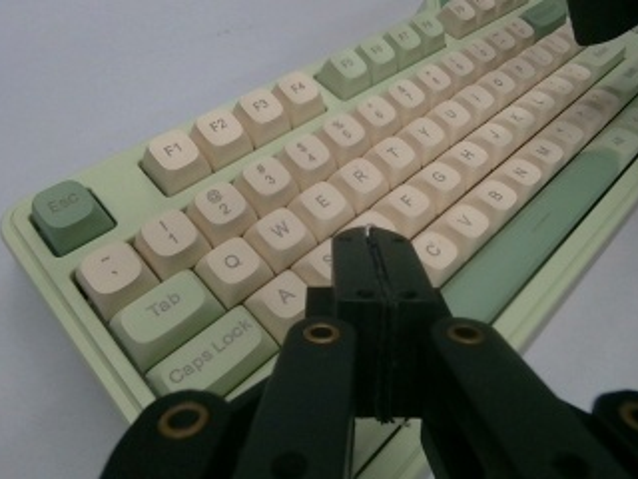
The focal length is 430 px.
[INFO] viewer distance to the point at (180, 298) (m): 0.12
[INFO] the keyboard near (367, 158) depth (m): 0.16
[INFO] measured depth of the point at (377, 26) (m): 0.28
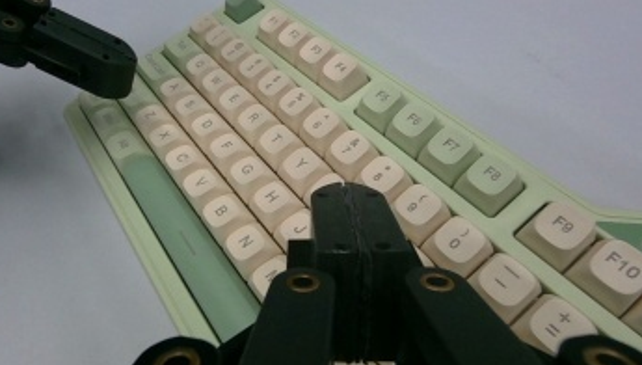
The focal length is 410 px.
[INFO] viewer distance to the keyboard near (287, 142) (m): 0.17
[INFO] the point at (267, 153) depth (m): 0.18
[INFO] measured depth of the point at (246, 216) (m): 0.16
